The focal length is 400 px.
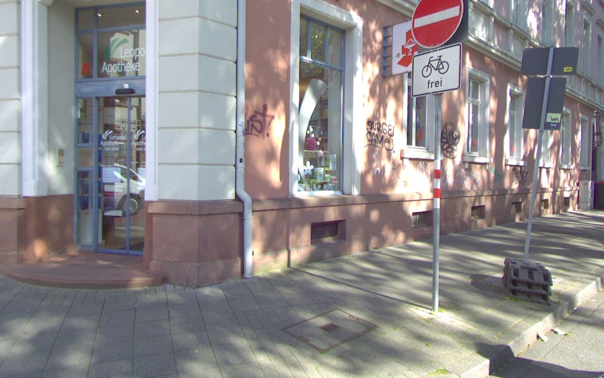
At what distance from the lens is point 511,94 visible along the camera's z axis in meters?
11.0

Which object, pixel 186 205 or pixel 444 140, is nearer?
pixel 186 205

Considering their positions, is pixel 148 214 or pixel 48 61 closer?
pixel 148 214

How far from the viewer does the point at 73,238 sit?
18.9 ft

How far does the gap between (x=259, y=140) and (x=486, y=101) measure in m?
7.24

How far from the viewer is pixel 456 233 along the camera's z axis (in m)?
8.57

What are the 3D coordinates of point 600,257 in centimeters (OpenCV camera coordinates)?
(511, 112, 717)

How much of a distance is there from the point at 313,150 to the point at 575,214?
10.4 meters

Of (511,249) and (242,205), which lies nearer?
(242,205)

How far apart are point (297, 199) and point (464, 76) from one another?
2599 millimetres

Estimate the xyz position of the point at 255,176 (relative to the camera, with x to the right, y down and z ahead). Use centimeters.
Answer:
(-60, -15, 515)

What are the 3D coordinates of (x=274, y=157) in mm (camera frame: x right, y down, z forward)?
(-370, -406, 5360)

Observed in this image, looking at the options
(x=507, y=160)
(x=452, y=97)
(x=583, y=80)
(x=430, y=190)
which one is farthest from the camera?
(x=583, y=80)

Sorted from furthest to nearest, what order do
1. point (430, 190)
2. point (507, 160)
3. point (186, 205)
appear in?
point (507, 160) > point (430, 190) > point (186, 205)

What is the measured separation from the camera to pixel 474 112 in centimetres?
979

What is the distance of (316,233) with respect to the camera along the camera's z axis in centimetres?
653

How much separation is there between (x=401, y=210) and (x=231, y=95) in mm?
3972

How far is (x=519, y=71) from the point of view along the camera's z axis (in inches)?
440

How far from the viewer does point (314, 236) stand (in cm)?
651

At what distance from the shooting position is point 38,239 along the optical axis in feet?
16.9

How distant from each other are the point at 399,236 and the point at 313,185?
5.80 feet

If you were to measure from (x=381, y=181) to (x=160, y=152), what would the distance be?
3.86m

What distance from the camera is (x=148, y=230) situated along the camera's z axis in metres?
4.66
